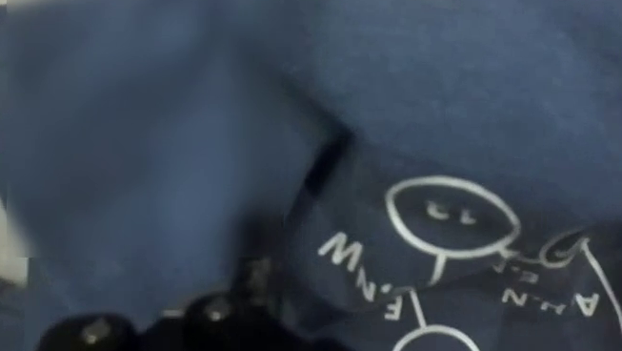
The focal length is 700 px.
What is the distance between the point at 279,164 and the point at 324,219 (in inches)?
0.66

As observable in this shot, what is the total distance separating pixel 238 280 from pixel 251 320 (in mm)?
16

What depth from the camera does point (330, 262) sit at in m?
0.162

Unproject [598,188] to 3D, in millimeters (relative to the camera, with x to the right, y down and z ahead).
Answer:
(57, 3, 138)

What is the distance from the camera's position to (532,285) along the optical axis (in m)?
0.176

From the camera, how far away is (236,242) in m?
0.153

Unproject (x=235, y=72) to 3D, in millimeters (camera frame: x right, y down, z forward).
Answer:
(-17, -23, 156)

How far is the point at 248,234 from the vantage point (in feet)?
0.485

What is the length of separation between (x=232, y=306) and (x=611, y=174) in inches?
3.08

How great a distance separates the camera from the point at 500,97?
5.52 inches

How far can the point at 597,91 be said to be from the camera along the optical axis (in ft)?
0.453

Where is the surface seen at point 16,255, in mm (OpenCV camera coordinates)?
(-105, 28, 254)

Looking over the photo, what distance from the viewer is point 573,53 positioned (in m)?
0.140

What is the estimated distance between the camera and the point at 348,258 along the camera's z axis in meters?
0.162

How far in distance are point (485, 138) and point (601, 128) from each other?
23mm

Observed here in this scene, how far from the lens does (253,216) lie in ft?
0.496
